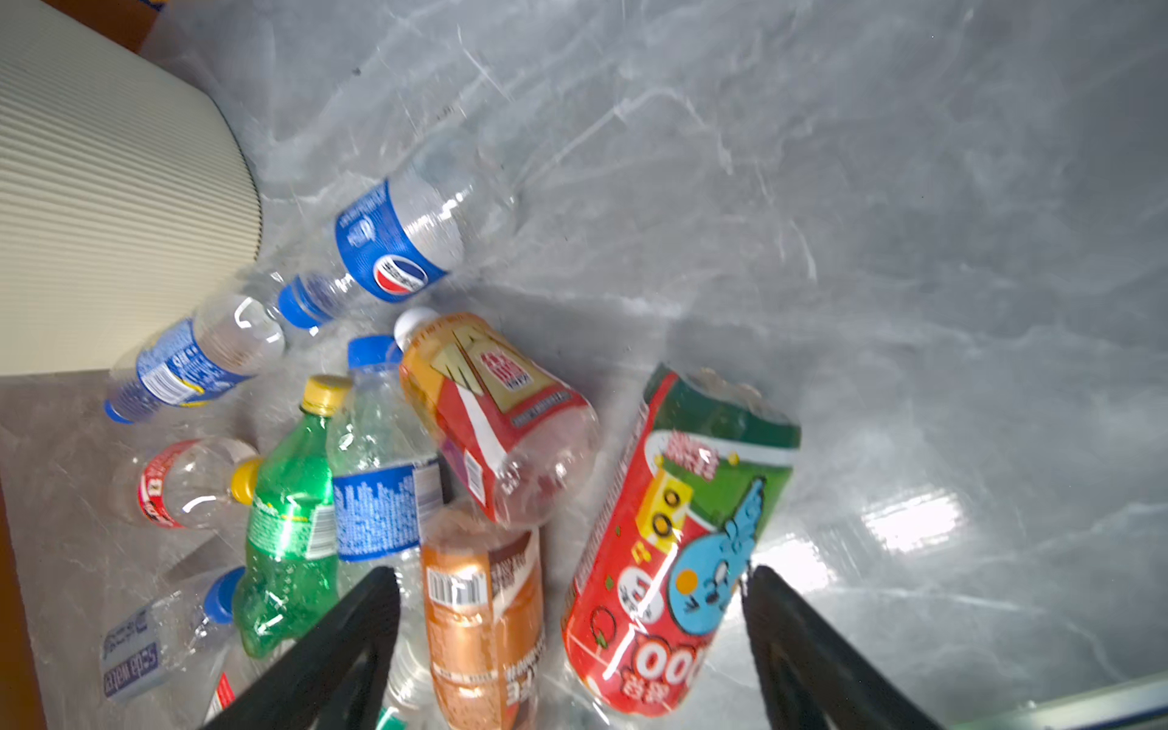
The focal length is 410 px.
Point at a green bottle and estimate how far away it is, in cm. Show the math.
Pixel: (286, 594)
Opposite edges: (276, 646), (330, 376)
Apparent span = sqrt((330 - 276)**2 + (646 - 376)**2) = 275 px
Real span ~ 15.6 cm
Distance from the camera = focal length * real span / apparent span = 410 * 15.6 / 275 = 23.3 cm
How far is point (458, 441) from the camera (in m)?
0.174
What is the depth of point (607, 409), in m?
0.219
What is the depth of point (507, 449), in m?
0.160
